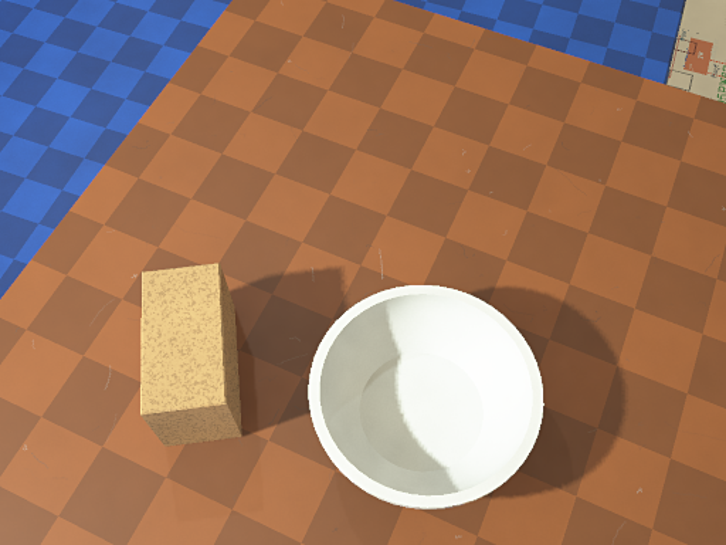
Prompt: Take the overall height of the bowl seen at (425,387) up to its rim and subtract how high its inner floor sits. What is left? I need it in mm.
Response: 30 millimeters.

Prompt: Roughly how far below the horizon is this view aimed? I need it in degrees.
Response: 60°.

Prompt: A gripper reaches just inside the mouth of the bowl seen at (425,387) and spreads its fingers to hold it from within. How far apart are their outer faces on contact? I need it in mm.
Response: 96 millimeters.

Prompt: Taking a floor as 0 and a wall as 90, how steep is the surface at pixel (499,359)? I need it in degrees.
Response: 58°.

